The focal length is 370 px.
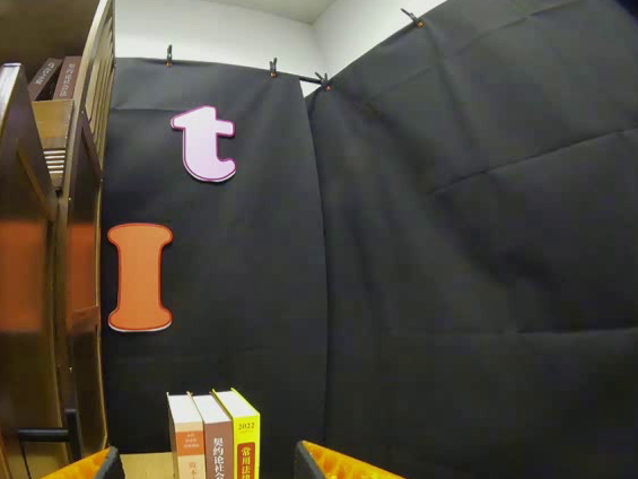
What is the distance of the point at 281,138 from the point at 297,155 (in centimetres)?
8.2

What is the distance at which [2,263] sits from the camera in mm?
120

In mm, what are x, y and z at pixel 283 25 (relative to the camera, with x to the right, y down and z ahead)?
(-92, -1671, 2097)

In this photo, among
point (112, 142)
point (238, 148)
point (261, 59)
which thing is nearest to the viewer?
point (112, 142)

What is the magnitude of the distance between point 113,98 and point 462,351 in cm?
120.9

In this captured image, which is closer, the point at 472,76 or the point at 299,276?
the point at 472,76

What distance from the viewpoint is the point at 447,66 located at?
0.841 metres

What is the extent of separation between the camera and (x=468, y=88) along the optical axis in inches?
31.25

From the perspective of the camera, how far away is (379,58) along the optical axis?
1.060m

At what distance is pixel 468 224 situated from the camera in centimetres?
78.7

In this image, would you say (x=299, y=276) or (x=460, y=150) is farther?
(x=299, y=276)

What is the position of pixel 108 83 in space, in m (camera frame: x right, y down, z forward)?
(-0.464, -0.457, 0.696)

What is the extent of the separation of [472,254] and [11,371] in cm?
82.0

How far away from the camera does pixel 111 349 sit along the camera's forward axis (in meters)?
0.750

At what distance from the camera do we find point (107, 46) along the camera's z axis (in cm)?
59.6

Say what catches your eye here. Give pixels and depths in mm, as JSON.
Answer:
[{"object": "black cloth wall", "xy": [495, 262], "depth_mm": 718}]

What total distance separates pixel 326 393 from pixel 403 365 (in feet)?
1.013

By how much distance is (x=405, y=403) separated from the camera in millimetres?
804
